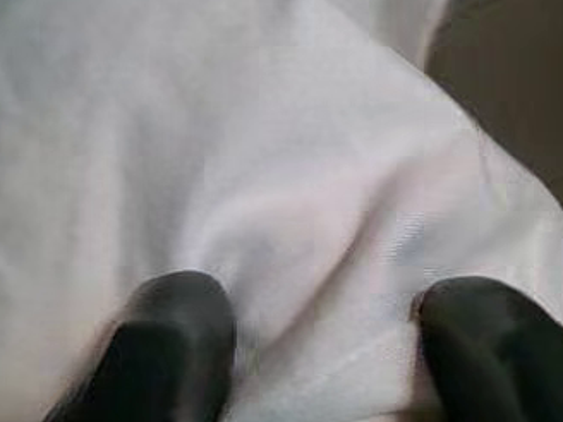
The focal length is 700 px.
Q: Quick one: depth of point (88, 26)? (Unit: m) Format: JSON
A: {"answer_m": 0.144}
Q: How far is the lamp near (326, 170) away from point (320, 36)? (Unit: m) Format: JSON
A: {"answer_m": null}
